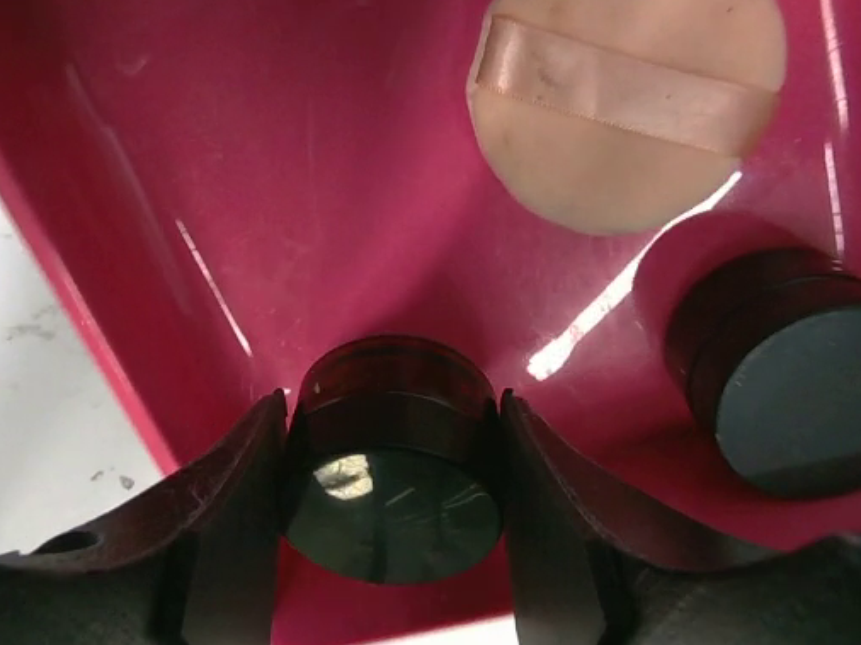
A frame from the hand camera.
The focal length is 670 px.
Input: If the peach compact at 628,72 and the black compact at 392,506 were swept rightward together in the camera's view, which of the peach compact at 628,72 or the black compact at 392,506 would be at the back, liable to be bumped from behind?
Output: the black compact
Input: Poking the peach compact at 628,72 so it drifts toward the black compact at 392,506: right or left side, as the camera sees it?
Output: right
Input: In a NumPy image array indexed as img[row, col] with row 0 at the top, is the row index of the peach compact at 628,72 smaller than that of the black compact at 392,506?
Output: yes
